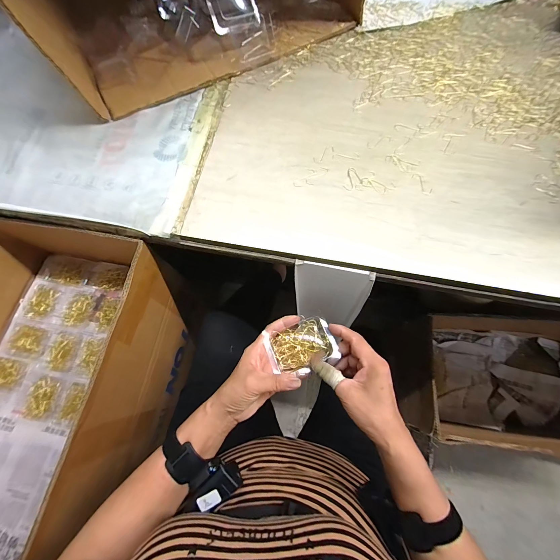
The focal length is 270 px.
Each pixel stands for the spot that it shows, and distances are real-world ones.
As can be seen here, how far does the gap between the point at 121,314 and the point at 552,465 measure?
1569 millimetres

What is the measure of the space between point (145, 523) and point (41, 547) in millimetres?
144

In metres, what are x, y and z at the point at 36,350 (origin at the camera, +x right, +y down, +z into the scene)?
(-0.473, 0.137, 0.521)

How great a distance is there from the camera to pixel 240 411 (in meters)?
0.338

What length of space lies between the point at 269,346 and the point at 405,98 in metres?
0.499

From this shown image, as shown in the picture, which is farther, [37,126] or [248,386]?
[37,126]

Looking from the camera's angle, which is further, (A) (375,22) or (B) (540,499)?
(B) (540,499)

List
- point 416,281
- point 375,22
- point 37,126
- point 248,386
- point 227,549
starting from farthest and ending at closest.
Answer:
1. point 375,22
2. point 37,126
3. point 416,281
4. point 248,386
5. point 227,549

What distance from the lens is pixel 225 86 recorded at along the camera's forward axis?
1.669ft

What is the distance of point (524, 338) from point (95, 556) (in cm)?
126.6

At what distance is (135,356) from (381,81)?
66.2 centimetres

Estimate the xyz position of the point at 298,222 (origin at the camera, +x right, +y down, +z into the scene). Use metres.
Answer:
(0.030, -0.092, 0.425)

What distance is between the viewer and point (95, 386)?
36.4cm

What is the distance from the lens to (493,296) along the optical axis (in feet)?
1.275

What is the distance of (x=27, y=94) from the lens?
51.8 centimetres

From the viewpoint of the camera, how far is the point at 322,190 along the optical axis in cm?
43.2

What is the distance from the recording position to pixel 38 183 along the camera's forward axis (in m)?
0.444

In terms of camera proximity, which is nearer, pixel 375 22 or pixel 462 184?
pixel 462 184

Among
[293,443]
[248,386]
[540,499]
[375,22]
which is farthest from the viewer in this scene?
[540,499]

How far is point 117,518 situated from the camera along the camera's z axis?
292mm

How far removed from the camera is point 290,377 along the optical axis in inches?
12.86

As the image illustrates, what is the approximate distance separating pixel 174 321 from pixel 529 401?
117.5 centimetres

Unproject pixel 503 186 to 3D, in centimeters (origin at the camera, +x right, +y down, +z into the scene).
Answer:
(35.3, -14.8, 42.3)
